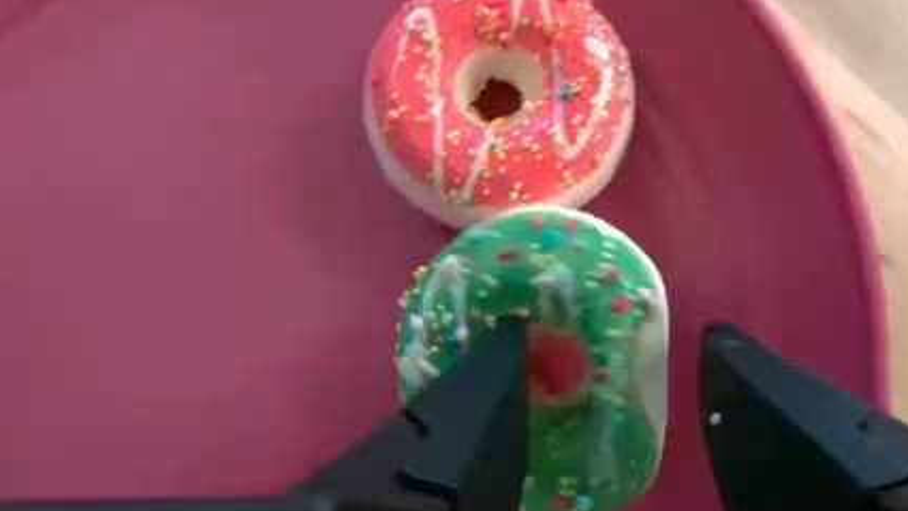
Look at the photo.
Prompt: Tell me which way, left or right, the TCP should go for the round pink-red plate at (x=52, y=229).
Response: The answer is left.

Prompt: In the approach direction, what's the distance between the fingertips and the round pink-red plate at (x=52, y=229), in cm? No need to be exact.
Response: Still 2 centimetres.

